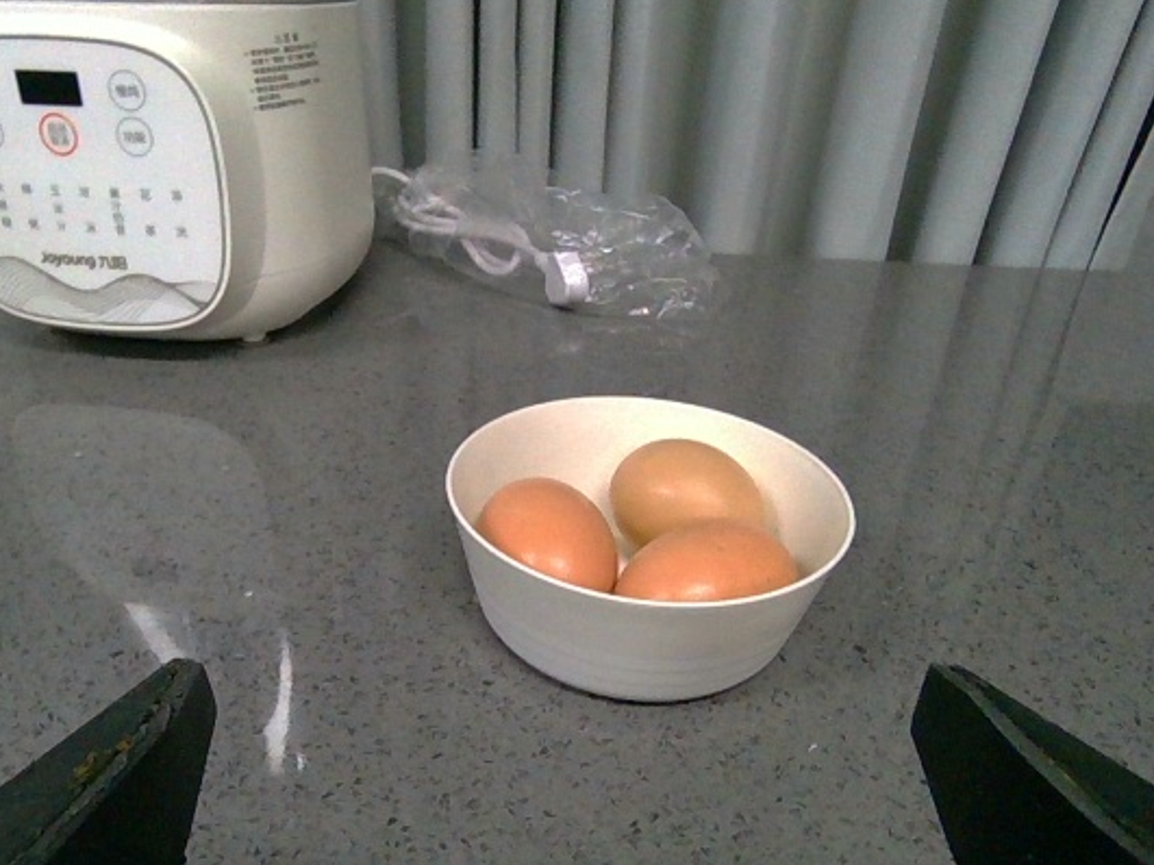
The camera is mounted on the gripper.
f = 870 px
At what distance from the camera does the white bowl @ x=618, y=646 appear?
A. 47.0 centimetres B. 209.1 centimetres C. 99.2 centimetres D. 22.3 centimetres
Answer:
D
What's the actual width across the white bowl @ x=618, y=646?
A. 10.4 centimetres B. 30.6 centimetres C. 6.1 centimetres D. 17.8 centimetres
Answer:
A
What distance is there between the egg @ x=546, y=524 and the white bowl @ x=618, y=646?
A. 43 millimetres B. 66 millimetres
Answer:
A
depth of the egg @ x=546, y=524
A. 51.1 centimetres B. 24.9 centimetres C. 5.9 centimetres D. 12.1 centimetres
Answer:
B
